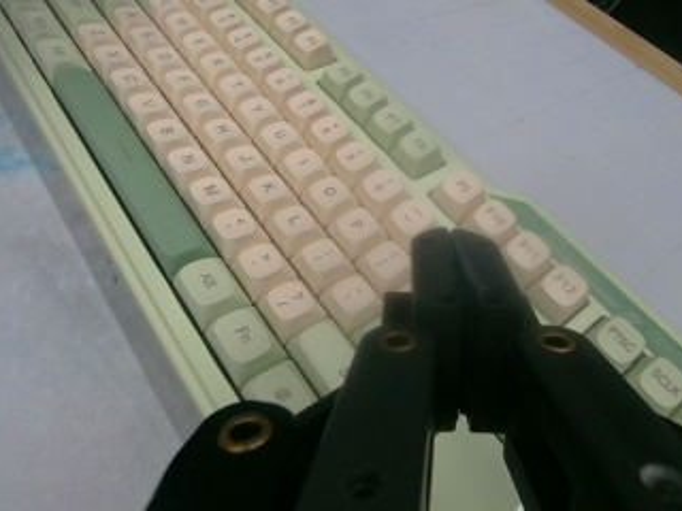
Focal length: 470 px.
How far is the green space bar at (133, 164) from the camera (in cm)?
17.3
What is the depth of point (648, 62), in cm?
41.3
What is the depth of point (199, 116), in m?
0.20
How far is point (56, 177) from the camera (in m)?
0.20
